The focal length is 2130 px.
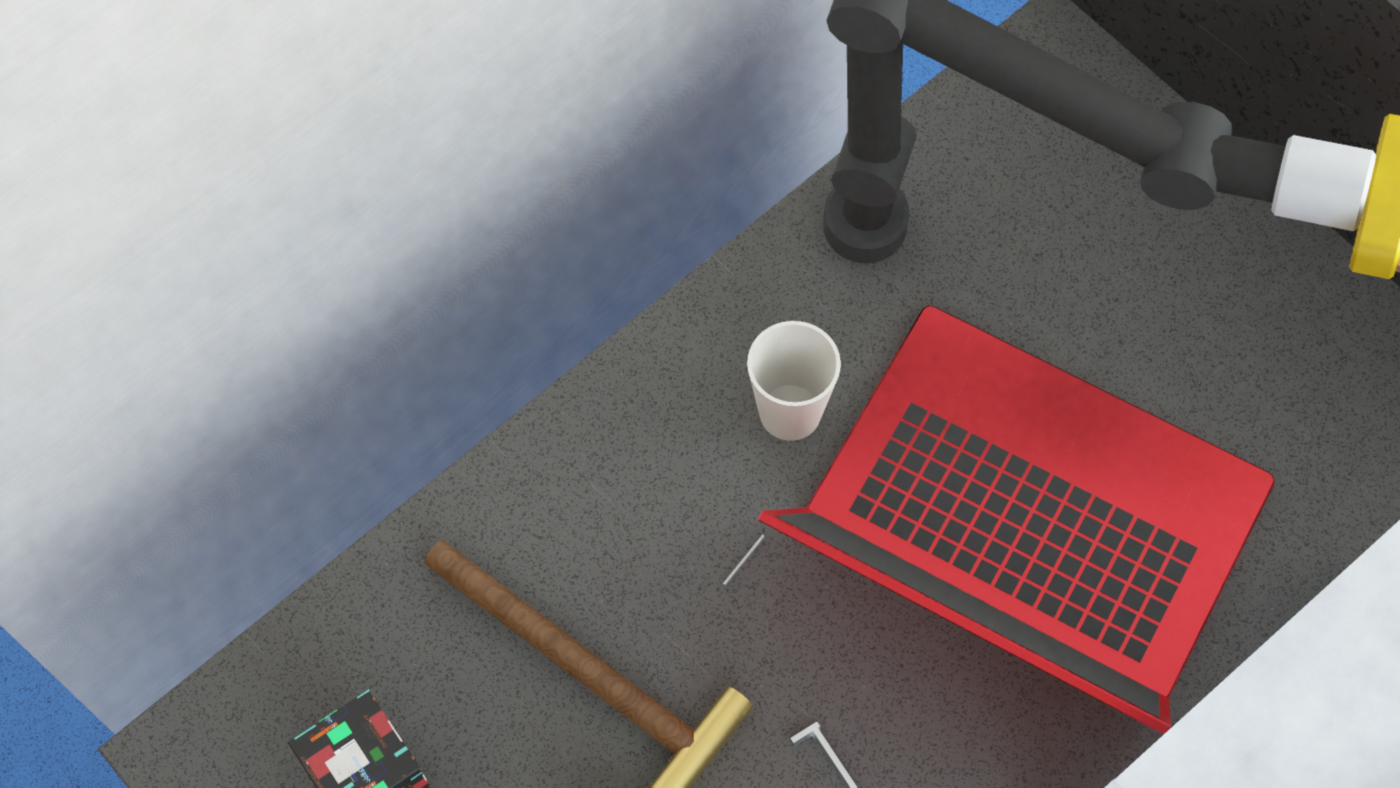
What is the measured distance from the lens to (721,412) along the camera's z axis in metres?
1.802

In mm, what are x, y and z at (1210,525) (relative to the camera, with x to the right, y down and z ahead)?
(418, 108, 1745)

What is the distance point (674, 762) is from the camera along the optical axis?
165.8cm

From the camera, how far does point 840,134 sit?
2.545 meters

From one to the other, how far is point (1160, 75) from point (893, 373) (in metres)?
0.389

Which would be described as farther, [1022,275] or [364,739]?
[1022,275]

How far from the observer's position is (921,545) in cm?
173.9

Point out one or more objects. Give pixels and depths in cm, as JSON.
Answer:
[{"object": "laptop", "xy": [1035, 513], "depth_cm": 174.9}, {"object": "hex key", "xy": [827, 751], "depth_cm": 167.7}]

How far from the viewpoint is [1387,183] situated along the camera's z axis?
1.549m

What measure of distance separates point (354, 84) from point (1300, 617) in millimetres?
834

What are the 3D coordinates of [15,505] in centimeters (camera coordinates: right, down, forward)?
(-58.0, 9.5, 180.6)

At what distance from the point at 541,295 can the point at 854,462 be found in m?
0.600

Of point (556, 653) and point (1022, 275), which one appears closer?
point (556, 653)

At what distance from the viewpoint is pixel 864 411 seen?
5.865 feet

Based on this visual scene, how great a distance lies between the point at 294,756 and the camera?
66.45 inches

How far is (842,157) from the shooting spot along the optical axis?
1.739 m

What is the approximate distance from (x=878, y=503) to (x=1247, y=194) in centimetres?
39.1
